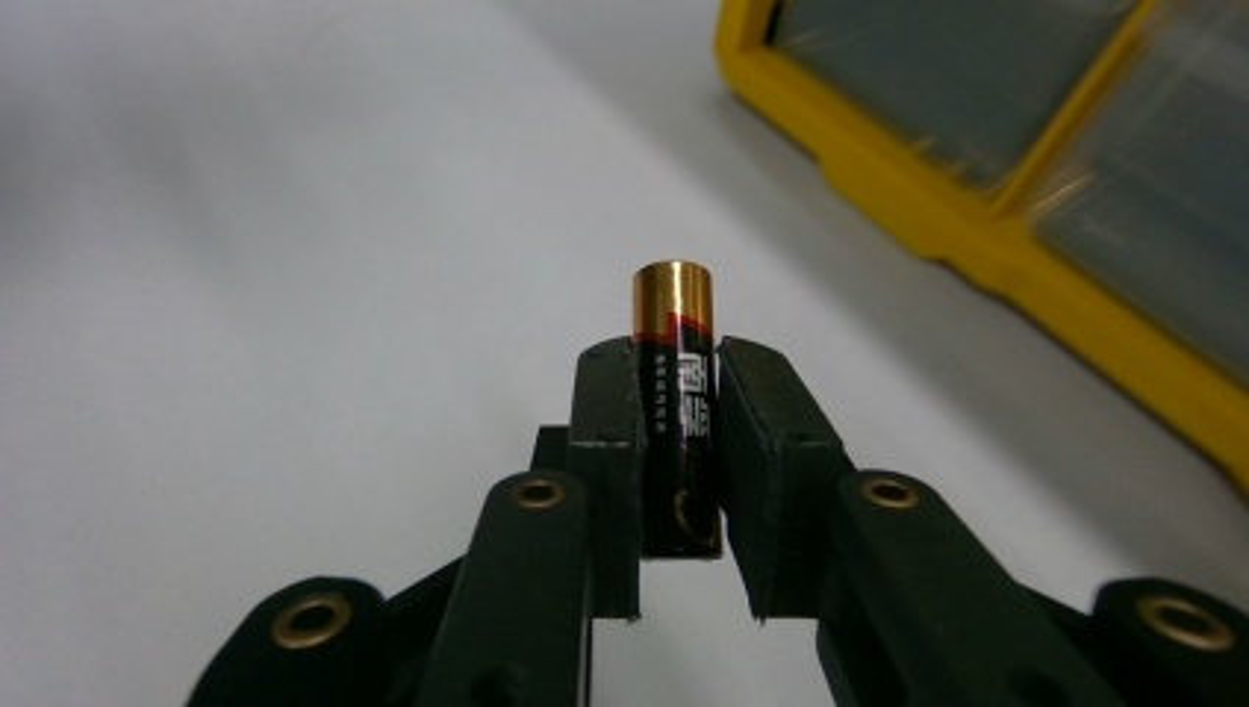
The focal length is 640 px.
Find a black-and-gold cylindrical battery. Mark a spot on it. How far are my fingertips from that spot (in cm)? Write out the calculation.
Where the fingertips would meet: at (674, 390), depth ≈ 11.2 cm
Black-and-gold cylindrical battery: at (673, 346), depth ≈ 8.9 cm
Ahead = object depth − fingertip depth = 8.9 − 11.2 = -2.3 cm
Right of the fingertips ≈ -0.2 cm
Down from the fingertips ≈ -0.7 cm
Total distance = √(ahead² + right² + down²) = √((-2.3)² + (-0.2)² + (-0.7)²) = 2.4 cm
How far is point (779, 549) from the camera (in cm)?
7.4
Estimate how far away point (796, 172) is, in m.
0.260
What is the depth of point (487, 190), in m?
0.242
